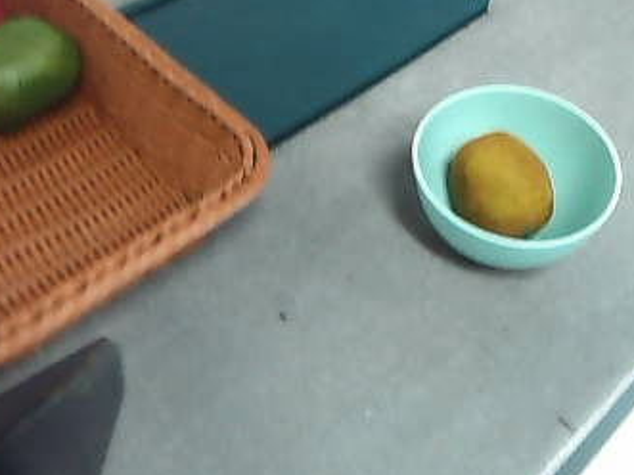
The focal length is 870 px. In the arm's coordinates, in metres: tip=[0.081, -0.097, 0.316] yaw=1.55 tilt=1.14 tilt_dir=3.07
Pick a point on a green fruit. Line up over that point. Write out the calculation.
Green fruit: pixel (8, 71)
Spot straight below the gripper: below the picture
Offset right in the picture ≈ -0.222 m
Offset up in the picture ≈ 0.305 m
Picture right, in the arm's axes = (cos(yaw), sin(yaw)) = (cos(1.55), sin(1.55)) = (0.021, 1.000)
Picture up, in the arm's axes = (-sin(yaw), cos(yaw)) = (-1.000, 0.021)
Move = offset right · picture right + offset up · picture up = -0.222 · (0.021, 1.000) + 0.305 · (-1.000, 0.021) = (-0.310, -0.216) m
New position = tip + move = (0.081, -0.097) + (-0.310, -0.216) = (-0.229, -0.313) m
Distance to move = √((-0.310)² + (-0.216)²) = 0.378 m
Lined up to begin with (within 0.02 m)? 0.378 ≥ 0.02, so no
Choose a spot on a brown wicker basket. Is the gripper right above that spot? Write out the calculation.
Brown wicker basket: pixel (33, 207)
Spot straight below the gripper: below the picture
Offset right in the picture ≈ -0.203 m
Offset up in the picture ≈ 0.250 m
Picture right, in the arm's axes = (cos(yaw), sin(yaw)) = (cos(1.55), sin(1.55)) = (0.021, 1.000)
Picture up, in the arm's axes = (-sin(yaw), cos(yaw)) = (-1.000, 0.021)
Move = offset right · picture right + offset up · picture up = -0.203 · (0.021, 1.000) + 0.250 · (-1.000, 0.021) = (-0.254, -0.198) m
New position = tip + move = (0.081, -0.097) + (-0.254, -0.198) = (-0.173, -0.295) m
Distance to move = √((-0.254)² + (-0.198)²) = 0.322 m
Lined up (within 0.02 m)? 0.322 ≥ 0.02, so no
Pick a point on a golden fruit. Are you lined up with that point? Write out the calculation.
Golden fruit: pixel (500, 182)
Spot straight below the gripper: below the picture
Offset right in the picture ≈ 0.055 m
Offset up in the picture ≈ 0.269 m
Picture right, in the arm's axes = (cos(yaw), sin(yaw)) = (cos(1.55), sin(1.55)) = (0.021, 1.000)
Picture up, in the arm's axes = (-sin(yaw), cos(yaw)) = (-1.000, 0.021)
Move = offset right · picture right + offset up · picture up = 0.055 · (0.021, 1.000) + 0.269 · (-1.000, 0.021) = (-0.268, 0.061) m
New position = tip + move = (0.081, -0.097) + (-0.268, 0.061) = (-0.187, -0.036) m
Distance to move = √((-0.268)² + 0.061²) = 0.275 m
Lined up (within 0.02 m)? 0.275 ≥ 0.02, so no
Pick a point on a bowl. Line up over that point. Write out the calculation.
Bowl: pixel (558, 190)
Spot straight below the gripper: below the picture
Offset right in the picture ≈ 0.098 m
Offset up in the picture ≈ 0.297 m
Picture right, in the arm's axes = (cos(yaw), sin(yaw)) = (cos(1.55), sin(1.55)) = (0.021, 1.000)
Picture up, in the arm's axes = (-sin(yaw), cos(yaw)) = (-1.000, 0.021)
Move = offset right · picture right + offset up · picture up = 0.098 · (0.021, 1.000) + 0.297 · (-1.000, 0.021) = (-0.295, 0.104) m
New position = tip + move = (0.081, -0.097) + (-0.295, 0.104) = (-0.214, 0.007) m
Distance to move = √((-0.295)² + 0.104²) = 0.313 m
Lined up to begin with (within 0.02 m)? 0.313 ≥ 0.02, so no
